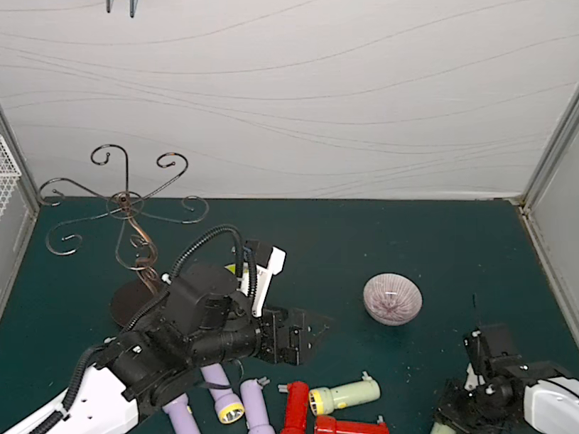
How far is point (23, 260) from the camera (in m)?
1.140
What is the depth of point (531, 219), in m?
1.277
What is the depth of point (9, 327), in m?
1.033
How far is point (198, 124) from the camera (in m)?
1.103
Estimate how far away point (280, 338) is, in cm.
62.1
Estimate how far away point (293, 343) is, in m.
0.624
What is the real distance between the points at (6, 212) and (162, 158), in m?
0.249
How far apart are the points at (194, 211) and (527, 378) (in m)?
0.497
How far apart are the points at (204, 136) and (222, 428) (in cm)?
60.8
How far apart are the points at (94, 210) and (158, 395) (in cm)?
37.2
